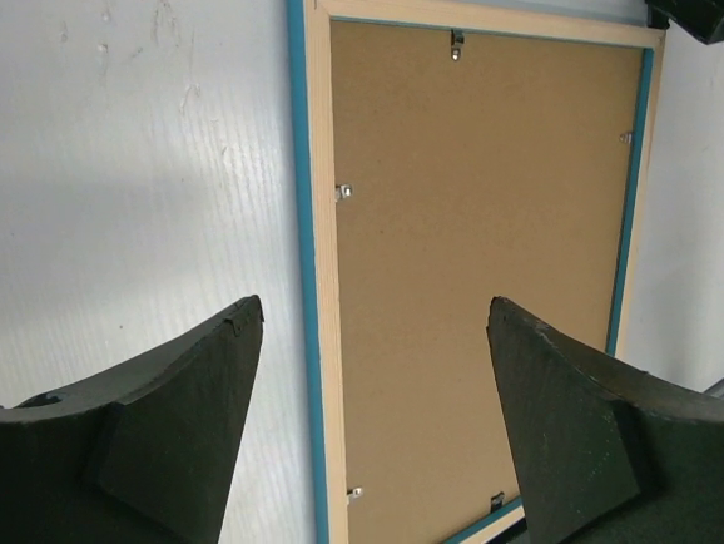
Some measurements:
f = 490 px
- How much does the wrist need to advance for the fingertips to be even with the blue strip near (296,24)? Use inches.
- Looking down the gripper's axis, the fingertips are behind the blue strip near (296,24) by 6.9 inches.
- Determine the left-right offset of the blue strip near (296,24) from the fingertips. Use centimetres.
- Taken left-right from the claw, the blue strip near (296,24) is located 4.0 centimetres to the left.
